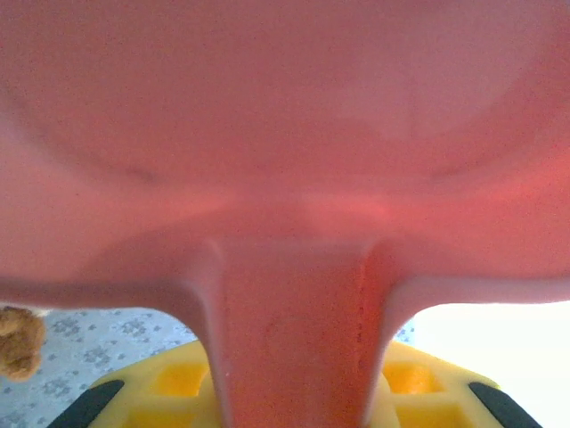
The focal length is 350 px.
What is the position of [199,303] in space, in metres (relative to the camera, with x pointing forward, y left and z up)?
(0.049, 0.013, -0.012)

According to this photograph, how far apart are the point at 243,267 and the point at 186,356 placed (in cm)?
3.3

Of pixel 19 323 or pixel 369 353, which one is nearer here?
pixel 369 353

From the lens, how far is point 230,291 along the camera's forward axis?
0.168 feet

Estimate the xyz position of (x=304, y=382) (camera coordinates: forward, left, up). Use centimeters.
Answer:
(5.5, -0.2, -2.6)

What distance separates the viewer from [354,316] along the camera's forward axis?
0.052 meters

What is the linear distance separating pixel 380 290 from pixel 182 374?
0.149ft

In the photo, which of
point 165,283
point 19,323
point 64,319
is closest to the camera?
point 165,283

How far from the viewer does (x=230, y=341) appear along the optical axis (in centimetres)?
5.3

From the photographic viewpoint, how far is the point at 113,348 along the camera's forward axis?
2.319 feet

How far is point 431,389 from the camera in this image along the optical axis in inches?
2.60

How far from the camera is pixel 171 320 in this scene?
0.752m

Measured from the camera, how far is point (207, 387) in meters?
0.064

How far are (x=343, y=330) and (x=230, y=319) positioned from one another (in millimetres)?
17

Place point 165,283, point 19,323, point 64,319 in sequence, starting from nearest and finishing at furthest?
1. point 165,283
2. point 19,323
3. point 64,319

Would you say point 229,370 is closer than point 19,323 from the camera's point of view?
Yes

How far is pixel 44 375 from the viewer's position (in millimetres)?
659

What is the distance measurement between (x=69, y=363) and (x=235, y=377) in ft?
2.618

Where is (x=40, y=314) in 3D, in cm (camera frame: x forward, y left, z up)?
(59.5, 42.9, -17.2)

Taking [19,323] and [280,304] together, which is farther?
[19,323]

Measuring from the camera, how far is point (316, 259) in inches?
2.02

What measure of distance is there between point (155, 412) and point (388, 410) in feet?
0.126
